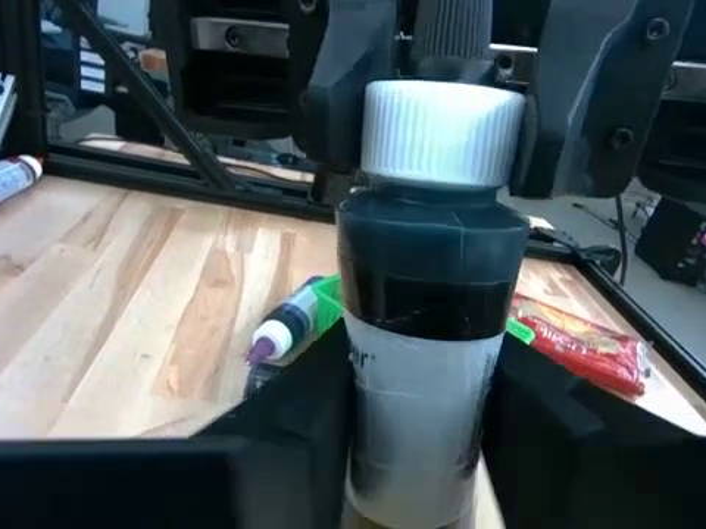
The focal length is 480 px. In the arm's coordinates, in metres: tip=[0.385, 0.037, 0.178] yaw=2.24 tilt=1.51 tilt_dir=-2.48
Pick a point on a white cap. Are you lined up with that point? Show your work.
White cap: pixel (440, 125)
Where the gripper would land, going straight down: below the image
Gap right in the image ~ -0.011 m
Gap up in the image ~ -0.020 m, ignoring height (the point only appears above the landing spot because of the viewpoint)
Image right, in the arm's axes = (cos(yaw), sin(yaw)) = (cos(2.24), sin(2.24)) = (-0.620, 0.784)
Image up, in the arm's axes = (-sin(yaw), cos(yaw)) = (-0.784, -0.620)
Move = gap right * image right + gap up * image up = -0.011 * (-0.620, 0.784) + (-0.020) * (-0.784, -0.620) = (0.022, 0.004) m
Goal = tip + move = (0.385, 0.037) + (0.022, 0.004) = (0.407, 0.041) m
Distance to move = sqrt(0.022**2 + 0.004**2) = 0.022 m
Lined up (within 0.02 m)? 0.022 >= 0.02, so no
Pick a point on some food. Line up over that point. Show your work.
Food: pixel (603, 354)
Where the gripper would land, going straight down: below the image
Gap right in the image ~ 0.242 m
Gap up in the image ~ 0.290 m
Image right, in the arm's axes = (cos(yaw), sin(yaw)) = (cos(2.24), sin(2.24)) = (-0.620, 0.784)
Image up, in the arm's axes = (-sin(yaw), cos(yaw)) = (-0.784, -0.620)
Move = gap right * image right + gap up * image up = 0.242 * (-0.620, 0.784) + 0.290 * (-0.784, -0.620) = (-0.377, 0.010) m
Goal = tip + move = (0.385, 0.037) + (-0.377, 0.010) = (0.008, 0.047) m
Distance to move = sqrt((-0.377)**2 + 0.010**2) = 0.377 m
Lined up already (within 0.02 m)? 0.377 >= 0.02, so no
